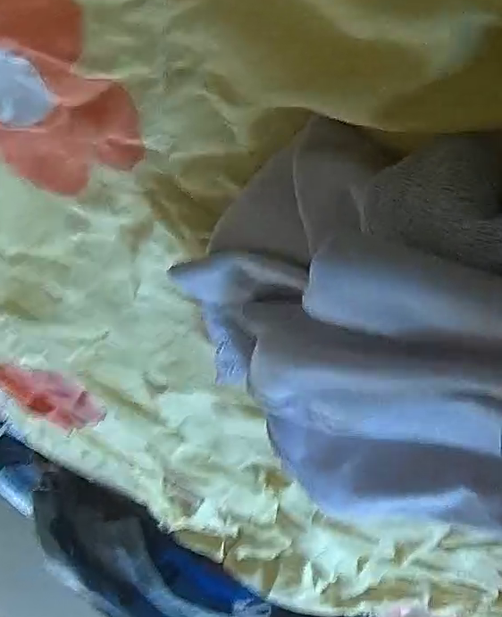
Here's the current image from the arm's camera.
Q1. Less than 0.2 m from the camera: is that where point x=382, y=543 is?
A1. nope

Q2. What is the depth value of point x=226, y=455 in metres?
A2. The distance between the lens and point x=226, y=455 is 0.400 m.

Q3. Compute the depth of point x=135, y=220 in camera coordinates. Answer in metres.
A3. The image puts point x=135, y=220 at a depth of 0.229 m.

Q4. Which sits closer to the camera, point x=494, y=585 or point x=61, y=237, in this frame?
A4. Of point x=494, y=585 and point x=61, y=237, nearest the camera position is point x=61, y=237.

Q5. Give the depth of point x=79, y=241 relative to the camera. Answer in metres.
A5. Point x=79, y=241 appears at a camera distance of 0.258 m.

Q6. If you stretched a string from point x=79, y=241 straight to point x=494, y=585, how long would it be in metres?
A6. Between point x=79, y=241 and point x=494, y=585, the distance is 0.362 m.

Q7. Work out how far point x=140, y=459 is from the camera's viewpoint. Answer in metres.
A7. The z-distance from the camera to point x=140, y=459 is 0.525 m.

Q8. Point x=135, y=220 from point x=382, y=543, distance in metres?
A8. The distance from point x=135, y=220 to point x=382, y=543 is 0.298 m.

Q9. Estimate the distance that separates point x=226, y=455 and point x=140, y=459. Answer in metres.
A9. Measured point to point, point x=226, y=455 and point x=140, y=459 are 0.149 m apart.

